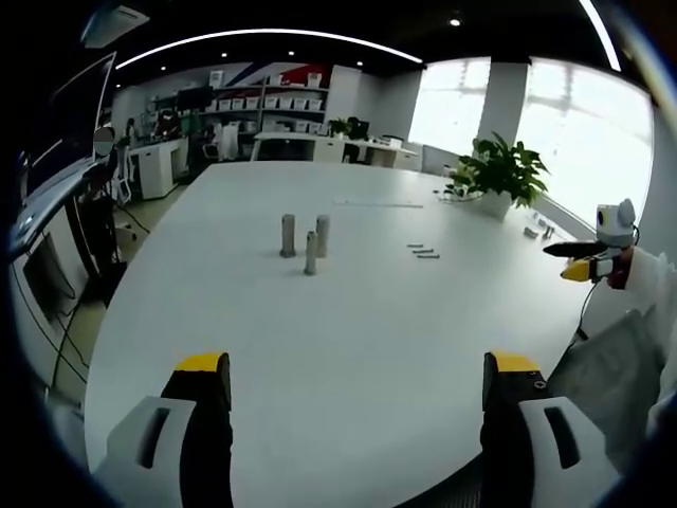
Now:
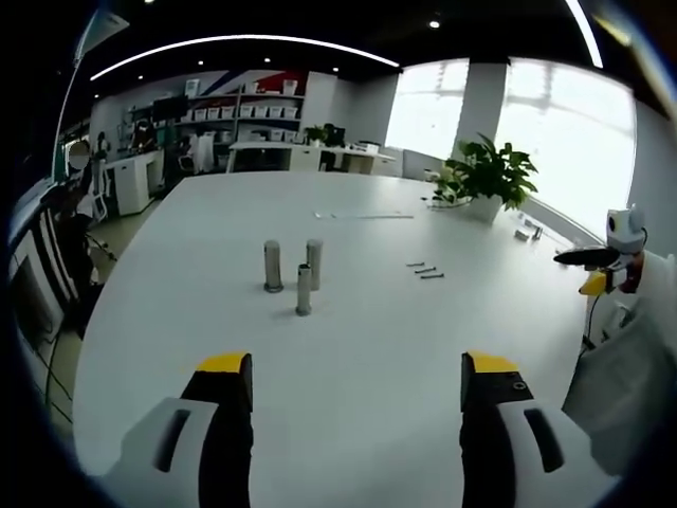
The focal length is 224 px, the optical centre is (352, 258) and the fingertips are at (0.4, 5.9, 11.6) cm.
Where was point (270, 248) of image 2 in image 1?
[287, 220]
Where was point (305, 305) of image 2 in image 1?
[312, 267]
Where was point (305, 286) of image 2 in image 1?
[313, 250]
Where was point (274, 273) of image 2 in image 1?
[289, 241]
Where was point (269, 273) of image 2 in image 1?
[285, 241]
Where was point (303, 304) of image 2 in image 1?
[310, 266]
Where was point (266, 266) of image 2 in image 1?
[282, 235]
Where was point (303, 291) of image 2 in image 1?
[310, 255]
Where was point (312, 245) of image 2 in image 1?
[322, 219]
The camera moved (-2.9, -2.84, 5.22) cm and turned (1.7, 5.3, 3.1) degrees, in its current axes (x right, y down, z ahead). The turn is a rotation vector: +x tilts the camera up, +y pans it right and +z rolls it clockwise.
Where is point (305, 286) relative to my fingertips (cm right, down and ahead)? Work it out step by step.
In image 1: (313, 250)
Lens distortion: small
With the camera's turn undone = (313, 250) rotated by (-1.7, -5.3, -3.1) degrees = (291, 259)
Parallax in y = 259 - 286 = -27 px
Pixels from centre = 259 - 258 = 1 px
Depth = (focal length * move down - pixels from centre * move ahead) / parallax = (224 * (-2.84) - 1 * 5.22) / (-27) = (-636.16 - 5.22) / (-27) = -641.38 / (-27) = 23.8 cm
Right of the camera = (x - centre x) * depth / focal length = (305 - 352) * 23.8 / 224 = -5.0 cm
Down from the camera = (y - centre y) * depth / focal length = (286 - 258) * 23.8 / 224 = 3.0 cm
Offset = (right, down, depth) - fingertips = (-5.0, 3.0, 23.8) - (0.4, 5.9, 11.6) = (-5.4, -2.9, 12.2) cm
Between the fingers? no
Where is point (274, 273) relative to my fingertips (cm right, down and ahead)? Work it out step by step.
In image 1: (289, 241)
Lens distortion: small
With the camera's turn undone = (289, 241) rotated by (-1.7, -5.3, -3.1) degrees = (265, 251)
Parallax in y = 251 - 273 = -22 px
Pixels from centre = 251 - 258 = -7 px
Depth = (focal length * move down - pixels from centre * move ahead) / parallax = (224 * (-2.84) - (-7) * 5.22) / (-22) = (-636.16 - (-36.54)) / (-22) = -599.62 / (-22) = 27.3 cm
Right of the camera ~ -9.9 cm
Down from the camera ~ 2.0 cm
Offset = (right, down, depth) - fingertips = (-9.9, 2.0, 27.3) - (0.4, 5.9, 11.6) = (-10.3, -3.9, 15.7) cm
Between the fingers? no
